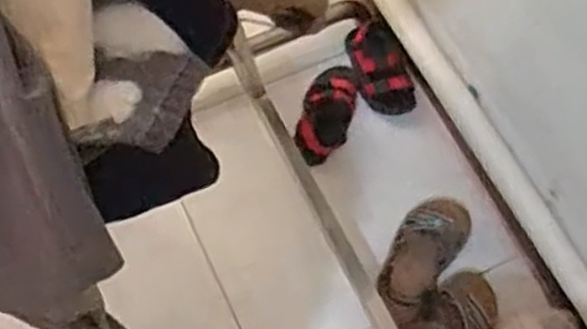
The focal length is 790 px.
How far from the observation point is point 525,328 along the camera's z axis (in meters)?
1.177

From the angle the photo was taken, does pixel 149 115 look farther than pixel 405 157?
No

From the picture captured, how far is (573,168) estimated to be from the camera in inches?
43.48

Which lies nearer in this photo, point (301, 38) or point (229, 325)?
point (229, 325)

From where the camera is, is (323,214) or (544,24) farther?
(323,214)

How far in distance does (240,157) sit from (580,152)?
0.574 m

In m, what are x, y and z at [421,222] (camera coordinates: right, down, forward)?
(0.214, 0.096, 1.305)

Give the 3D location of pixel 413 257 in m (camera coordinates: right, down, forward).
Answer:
(0.191, 0.150, 1.253)

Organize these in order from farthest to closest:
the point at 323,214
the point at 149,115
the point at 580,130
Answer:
the point at 323,214
the point at 580,130
the point at 149,115

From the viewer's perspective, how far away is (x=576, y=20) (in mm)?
1002

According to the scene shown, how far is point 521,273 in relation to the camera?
1.280 metres

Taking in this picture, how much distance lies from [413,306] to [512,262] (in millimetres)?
197

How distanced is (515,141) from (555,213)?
12.8 cm

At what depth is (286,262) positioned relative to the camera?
1.306 metres

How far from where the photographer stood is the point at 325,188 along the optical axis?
135.9 centimetres

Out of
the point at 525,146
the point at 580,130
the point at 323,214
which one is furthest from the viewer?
the point at 323,214

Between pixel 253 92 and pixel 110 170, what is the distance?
2.323ft

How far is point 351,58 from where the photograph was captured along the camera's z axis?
4.734 feet

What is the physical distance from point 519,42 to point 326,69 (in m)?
0.397

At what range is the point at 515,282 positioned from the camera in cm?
127.7

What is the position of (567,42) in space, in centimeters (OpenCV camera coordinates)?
(36.4, -16.2, 103.9)

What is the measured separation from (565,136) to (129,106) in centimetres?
72.7

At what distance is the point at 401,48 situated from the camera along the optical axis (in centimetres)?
137.8
